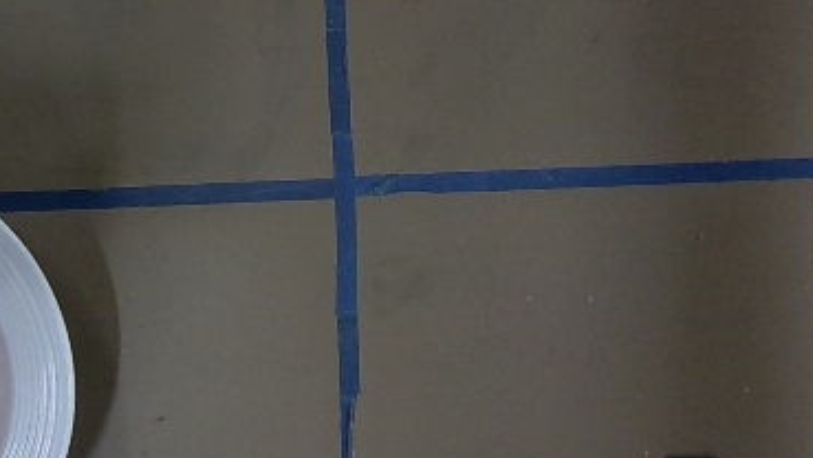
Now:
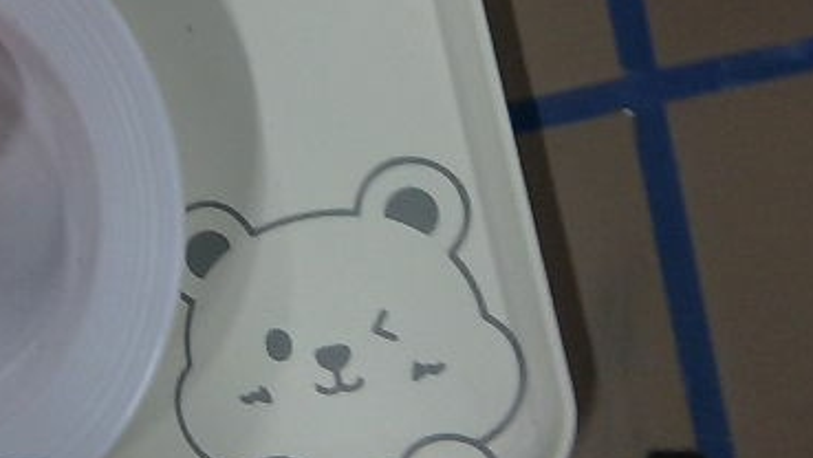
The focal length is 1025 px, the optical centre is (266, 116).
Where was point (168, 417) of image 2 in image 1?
out of view
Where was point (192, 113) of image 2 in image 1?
out of view
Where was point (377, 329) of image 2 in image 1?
out of view
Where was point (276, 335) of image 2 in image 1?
out of view
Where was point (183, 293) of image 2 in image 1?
out of view
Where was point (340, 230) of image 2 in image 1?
out of view
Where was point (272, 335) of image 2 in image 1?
out of view
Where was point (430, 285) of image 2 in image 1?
out of view
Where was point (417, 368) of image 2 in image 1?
out of view
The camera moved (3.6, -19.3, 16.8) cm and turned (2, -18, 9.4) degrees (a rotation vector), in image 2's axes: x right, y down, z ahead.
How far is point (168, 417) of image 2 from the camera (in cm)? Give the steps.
Match in image 1: out of view, so can't triangulate
Depth by eye ≈ 34.5 cm
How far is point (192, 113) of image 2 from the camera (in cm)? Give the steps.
Match in image 1: out of view, so can't triangulate
Depth by eye ≈ 33.8 cm
